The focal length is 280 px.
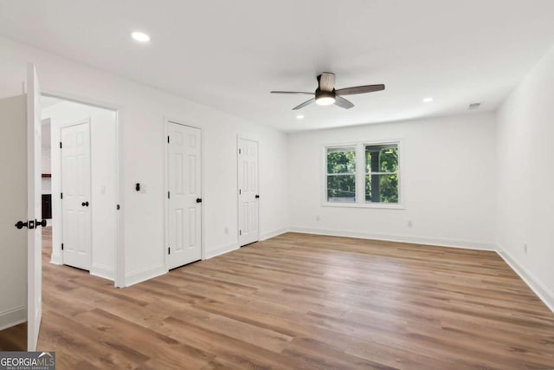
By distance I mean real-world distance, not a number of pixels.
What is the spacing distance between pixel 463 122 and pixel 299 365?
17.8ft

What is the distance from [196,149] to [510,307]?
14.3 feet

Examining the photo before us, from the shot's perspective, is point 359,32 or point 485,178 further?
point 485,178

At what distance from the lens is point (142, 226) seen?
3.63 metres

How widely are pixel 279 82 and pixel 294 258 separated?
2.78 m

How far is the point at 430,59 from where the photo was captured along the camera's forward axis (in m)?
2.94

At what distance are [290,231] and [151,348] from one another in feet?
17.2

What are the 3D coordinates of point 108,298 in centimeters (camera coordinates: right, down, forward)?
(-185, 124, 305)

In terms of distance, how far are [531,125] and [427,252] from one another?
2.57 m

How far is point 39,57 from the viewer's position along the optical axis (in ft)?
8.75

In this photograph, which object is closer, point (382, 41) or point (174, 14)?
point (174, 14)

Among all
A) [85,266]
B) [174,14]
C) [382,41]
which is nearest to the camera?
[174,14]

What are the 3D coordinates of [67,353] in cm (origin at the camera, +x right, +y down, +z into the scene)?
(-155, 125, 205)

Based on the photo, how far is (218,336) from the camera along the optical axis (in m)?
2.28

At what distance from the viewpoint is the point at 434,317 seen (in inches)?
101

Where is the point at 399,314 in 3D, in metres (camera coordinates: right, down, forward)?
(1.15, 1.22, 2.62)

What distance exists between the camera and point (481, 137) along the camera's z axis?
5.21m

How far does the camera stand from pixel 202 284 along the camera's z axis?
3.47 m

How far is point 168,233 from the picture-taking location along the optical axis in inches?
156

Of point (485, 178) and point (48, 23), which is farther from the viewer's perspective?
point (485, 178)

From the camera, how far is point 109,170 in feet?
12.0

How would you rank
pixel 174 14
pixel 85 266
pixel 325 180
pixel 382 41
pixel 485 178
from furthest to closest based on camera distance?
pixel 325 180 → pixel 485 178 → pixel 85 266 → pixel 382 41 → pixel 174 14

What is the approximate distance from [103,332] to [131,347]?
16.3 inches
